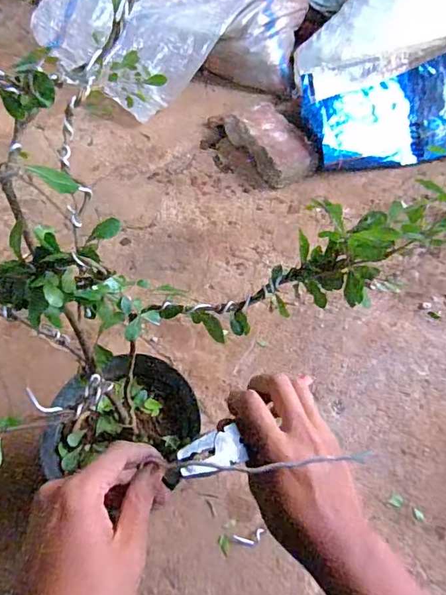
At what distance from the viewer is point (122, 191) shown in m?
0.914

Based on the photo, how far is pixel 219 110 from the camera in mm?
1060

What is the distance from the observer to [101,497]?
1.043 ft

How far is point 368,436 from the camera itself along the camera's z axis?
2.142ft

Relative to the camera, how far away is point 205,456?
1.167ft

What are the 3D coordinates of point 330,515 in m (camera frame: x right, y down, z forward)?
(0.078, 0.158, 0.370)

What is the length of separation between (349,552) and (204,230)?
1.959ft

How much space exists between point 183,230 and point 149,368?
351 millimetres

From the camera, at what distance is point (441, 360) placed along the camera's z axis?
0.713 m

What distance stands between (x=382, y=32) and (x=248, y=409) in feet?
2.912

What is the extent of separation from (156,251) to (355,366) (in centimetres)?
38.5

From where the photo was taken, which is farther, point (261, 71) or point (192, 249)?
point (261, 71)

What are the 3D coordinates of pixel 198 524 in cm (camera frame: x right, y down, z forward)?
(-3.0, 26.8, 59.7)

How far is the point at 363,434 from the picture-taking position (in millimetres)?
654

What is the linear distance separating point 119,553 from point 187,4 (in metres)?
1.076

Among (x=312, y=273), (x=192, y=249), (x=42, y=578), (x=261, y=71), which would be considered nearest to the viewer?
(x=42, y=578)

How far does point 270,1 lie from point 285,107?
0.229 m

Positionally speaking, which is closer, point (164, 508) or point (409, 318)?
point (164, 508)

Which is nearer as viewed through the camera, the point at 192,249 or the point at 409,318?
the point at 409,318

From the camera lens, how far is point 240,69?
3.503ft

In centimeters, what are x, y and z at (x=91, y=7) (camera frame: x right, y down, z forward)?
(-29.0, -63.8, 96.2)

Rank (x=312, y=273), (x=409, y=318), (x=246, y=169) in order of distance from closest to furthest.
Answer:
(x=312, y=273), (x=409, y=318), (x=246, y=169)

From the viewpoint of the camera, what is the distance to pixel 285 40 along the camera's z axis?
3.488 ft
